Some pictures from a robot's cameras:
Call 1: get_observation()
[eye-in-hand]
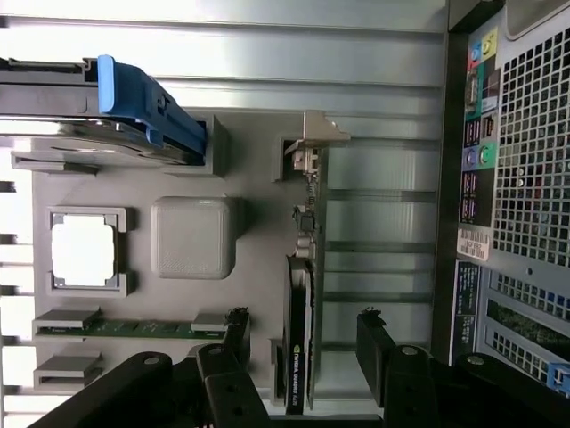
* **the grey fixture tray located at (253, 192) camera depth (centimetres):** 26.0
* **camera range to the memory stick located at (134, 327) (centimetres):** 24.9
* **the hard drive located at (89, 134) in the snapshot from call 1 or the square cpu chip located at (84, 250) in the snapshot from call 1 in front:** hard drive
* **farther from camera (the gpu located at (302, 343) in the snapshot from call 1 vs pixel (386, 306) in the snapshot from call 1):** pixel (386, 306) in the snapshot from call 1
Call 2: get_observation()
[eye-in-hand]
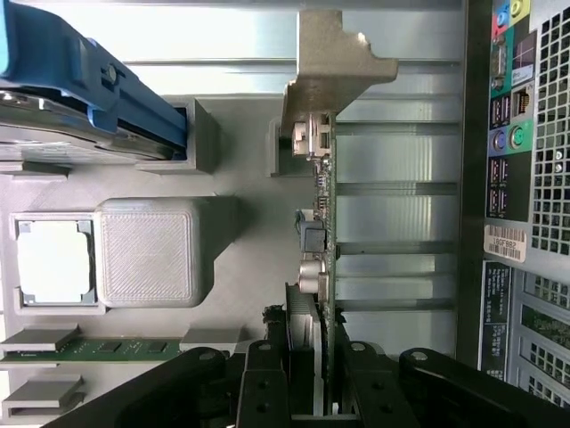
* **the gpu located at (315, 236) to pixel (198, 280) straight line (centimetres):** 4.9
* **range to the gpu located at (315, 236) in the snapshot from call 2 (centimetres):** 12.5
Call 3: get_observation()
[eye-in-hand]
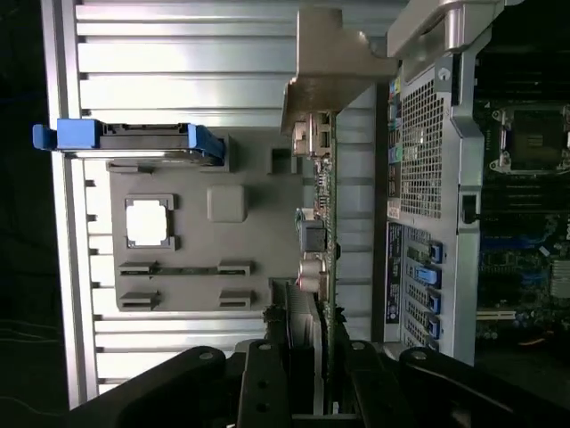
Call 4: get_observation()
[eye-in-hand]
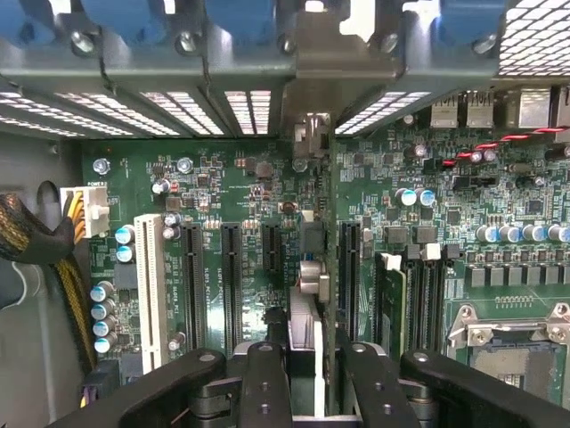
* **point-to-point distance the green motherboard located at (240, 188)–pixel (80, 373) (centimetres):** 12.9
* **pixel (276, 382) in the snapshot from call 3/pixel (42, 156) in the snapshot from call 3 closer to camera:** pixel (276, 382) in the snapshot from call 3
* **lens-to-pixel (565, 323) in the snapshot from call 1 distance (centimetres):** 17.1
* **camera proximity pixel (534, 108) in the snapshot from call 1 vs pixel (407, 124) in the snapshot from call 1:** pixel (534, 108) in the snapshot from call 1
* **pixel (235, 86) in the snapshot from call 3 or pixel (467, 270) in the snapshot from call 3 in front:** pixel (467, 270) in the snapshot from call 3
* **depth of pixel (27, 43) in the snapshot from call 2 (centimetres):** 6.9
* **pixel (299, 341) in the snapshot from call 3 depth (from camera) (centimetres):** 12.1
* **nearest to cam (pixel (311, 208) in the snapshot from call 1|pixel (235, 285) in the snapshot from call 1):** pixel (311, 208) in the snapshot from call 1
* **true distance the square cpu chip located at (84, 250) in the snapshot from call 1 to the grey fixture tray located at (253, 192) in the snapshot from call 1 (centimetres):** 12.5
